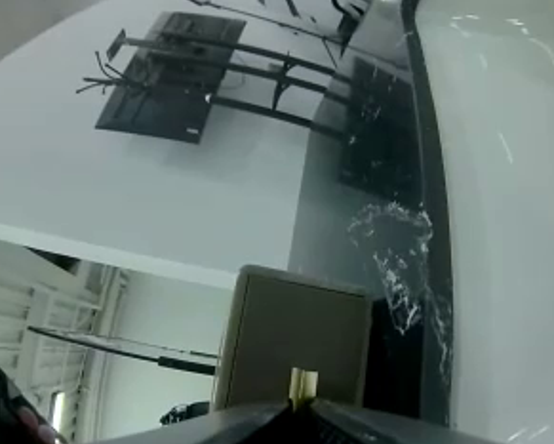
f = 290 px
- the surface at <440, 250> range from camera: 107 mm
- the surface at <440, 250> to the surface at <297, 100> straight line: 2331 mm
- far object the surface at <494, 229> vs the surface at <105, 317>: the surface at <105, 317>
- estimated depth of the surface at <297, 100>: 2221 mm
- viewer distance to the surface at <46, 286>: 2200 mm
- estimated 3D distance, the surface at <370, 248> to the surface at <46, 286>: 2997 mm
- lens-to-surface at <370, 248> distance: 157 mm
